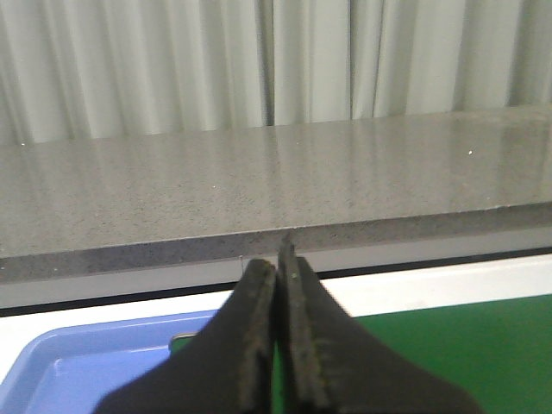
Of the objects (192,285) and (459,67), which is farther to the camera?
(459,67)

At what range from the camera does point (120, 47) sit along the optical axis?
3.541 feet

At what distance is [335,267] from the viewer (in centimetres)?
63.5

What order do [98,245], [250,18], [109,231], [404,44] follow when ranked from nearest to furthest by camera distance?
[98,245]
[109,231]
[250,18]
[404,44]

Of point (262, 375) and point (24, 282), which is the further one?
point (24, 282)

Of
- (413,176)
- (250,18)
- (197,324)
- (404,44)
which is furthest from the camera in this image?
(404,44)

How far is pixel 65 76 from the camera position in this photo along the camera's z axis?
1103 mm

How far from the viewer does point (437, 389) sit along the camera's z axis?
0.06 m

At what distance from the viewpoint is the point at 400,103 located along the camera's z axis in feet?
4.01

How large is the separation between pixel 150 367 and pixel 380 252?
1.145ft

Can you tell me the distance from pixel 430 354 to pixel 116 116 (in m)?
1.01

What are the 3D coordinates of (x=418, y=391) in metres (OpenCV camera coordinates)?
(0.020, 0.029, 0.061)

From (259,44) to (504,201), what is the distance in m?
0.71

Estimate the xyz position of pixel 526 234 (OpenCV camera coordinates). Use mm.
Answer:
(375, 70, 641)

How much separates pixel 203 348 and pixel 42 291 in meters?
0.63

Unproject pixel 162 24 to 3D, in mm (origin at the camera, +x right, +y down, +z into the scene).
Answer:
(-286, -409, 1066)

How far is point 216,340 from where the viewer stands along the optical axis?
0.08m

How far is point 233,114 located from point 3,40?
0.58 meters

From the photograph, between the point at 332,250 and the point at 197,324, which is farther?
the point at 332,250

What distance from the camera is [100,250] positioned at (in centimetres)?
58.5

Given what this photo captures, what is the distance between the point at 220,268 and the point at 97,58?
73.8 cm

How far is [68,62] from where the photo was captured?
108.0cm

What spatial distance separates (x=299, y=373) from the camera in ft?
0.23
